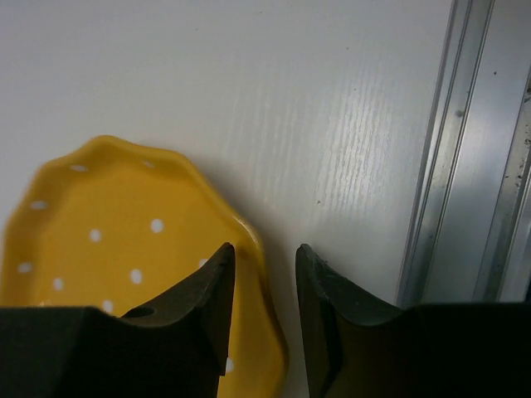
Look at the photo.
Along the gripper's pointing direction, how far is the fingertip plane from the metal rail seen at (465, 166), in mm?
Estimated 16 millimeters.
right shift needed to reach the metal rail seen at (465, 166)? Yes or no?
yes
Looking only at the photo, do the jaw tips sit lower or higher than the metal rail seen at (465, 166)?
In the photo, the jaw tips appear lower than the metal rail seen at (465, 166).
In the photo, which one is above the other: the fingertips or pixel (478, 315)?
The fingertips appear above pixel (478, 315) in the photo.
